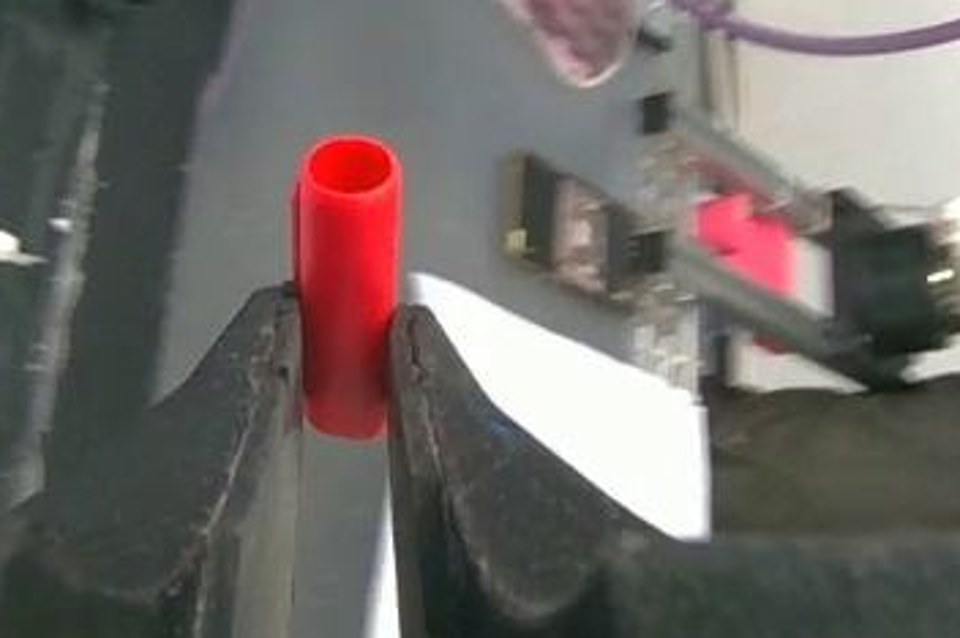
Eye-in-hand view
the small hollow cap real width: 1.2cm.
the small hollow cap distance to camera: 12.8cm.
